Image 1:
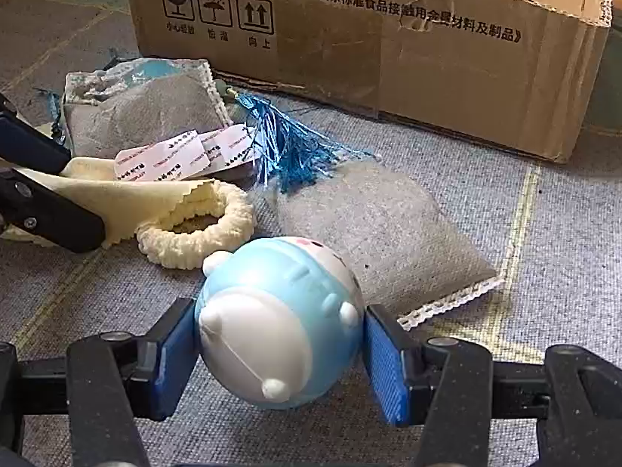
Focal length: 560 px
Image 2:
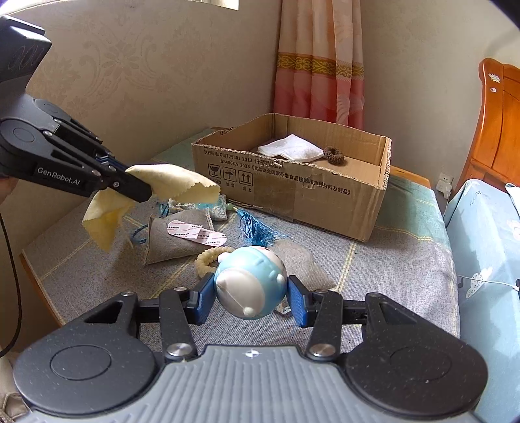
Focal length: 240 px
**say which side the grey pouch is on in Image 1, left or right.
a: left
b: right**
b

